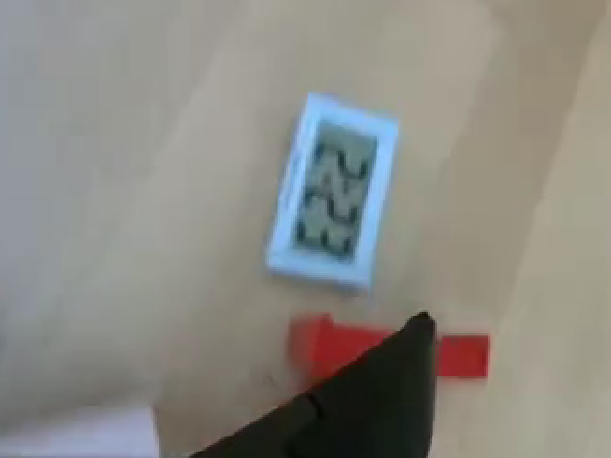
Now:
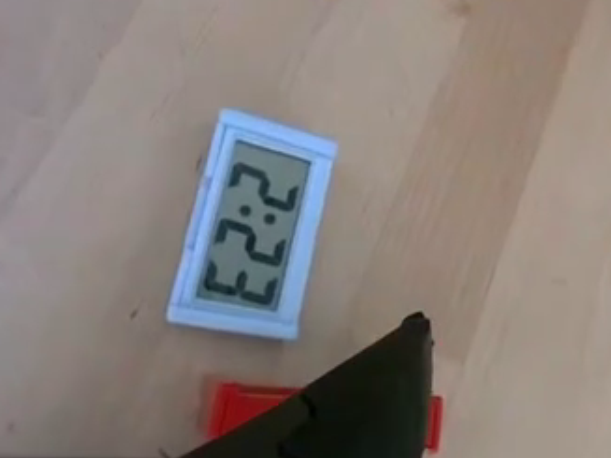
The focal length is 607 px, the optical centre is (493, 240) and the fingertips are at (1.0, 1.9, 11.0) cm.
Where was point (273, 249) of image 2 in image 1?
[349, 212]
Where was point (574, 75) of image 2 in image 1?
[592, 73]
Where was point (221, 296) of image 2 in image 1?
[309, 249]
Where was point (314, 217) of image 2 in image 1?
[381, 187]
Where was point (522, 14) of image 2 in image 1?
[548, 20]
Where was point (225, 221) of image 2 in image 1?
[311, 187]
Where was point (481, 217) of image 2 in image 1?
[514, 193]
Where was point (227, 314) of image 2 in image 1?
[313, 265]
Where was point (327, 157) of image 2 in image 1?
[390, 137]
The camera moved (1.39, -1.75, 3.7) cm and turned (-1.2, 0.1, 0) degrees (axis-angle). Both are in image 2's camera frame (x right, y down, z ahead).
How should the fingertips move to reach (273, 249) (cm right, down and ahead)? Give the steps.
Match in image 1: (349, 212)
Lens distortion: small
Without the rotation = (349, 212) rotated by (1.2, -0.1, 0) degrees = (348, 199)
Parallax in x = 348 - 273 = 75 px
Pixels from centre = 348 - 493 = -145 px
Depth = (focal length × move right - pixels from centre × move ahead) / parallax = (607 × 1.39 - (-145) × 3.7) / 75 = (843.73 - (-536.5)) / 75 = 1380.23 / 75 = 18.4 cm
Right of the camera = (x - centre x) × depth / focal length = (273 - 493) × 18.4 / 607 = -6.7 cm
Down from the camera = (y - centre y) × depth / focal length = (249 - 240) × 18.4 / 607 = 0.3 cm
Offset = (right, down, depth) - fingertips = (-6.7, 0.3, 18.4) - (1.0, 1.9, 11.0) = (-7.7, -1.6, 7.4) cm
If I closed now, would that point be between the fingertips? no
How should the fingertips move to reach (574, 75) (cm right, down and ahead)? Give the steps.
Match in image 1: (592, 73)
Lens distortion: small
Without the rotation = (592, 73) rotated by (1.2, -0.1, 0) degrees = (592, 59)
Parallax in x = 592 - 574 = 18 px
Pixels from centre = 592 - 493 = 99 px
Depth = (focal length × move right - pixels from centre × move ahead) / parallax = (607 × 1.39 - 99 × 3.7) / 18 = (843.73 - 366.3) / 18 = 477.43 / 18 = 26.5 cm
Right of the camera = (x - centre x) × depth / focal length = (574 - 493) × 26.5 / 607 = 3.5 cm
Down from the camera = (y - centre y) × depth / focal length = (75 - 240) × 26.5 / 607 = -7.2 cm
Offset = (right, down, depth) - fingertips = (3.5, -7.2, 26.5) - (1.0, 1.9, 11.0) = (2.5, -9.1, 15.5) cm
If I closed now, would that point be between the fingertips? no
